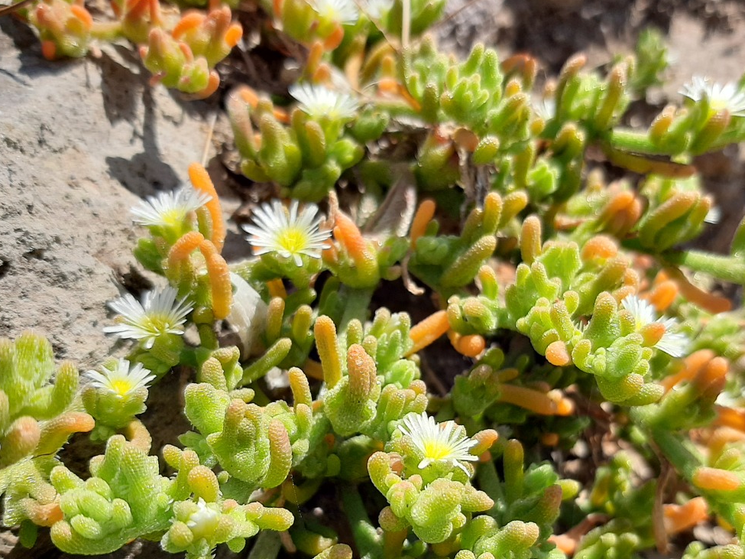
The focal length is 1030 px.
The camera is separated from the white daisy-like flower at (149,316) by 16 centimetres.
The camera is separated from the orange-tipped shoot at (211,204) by 17 centimetres.
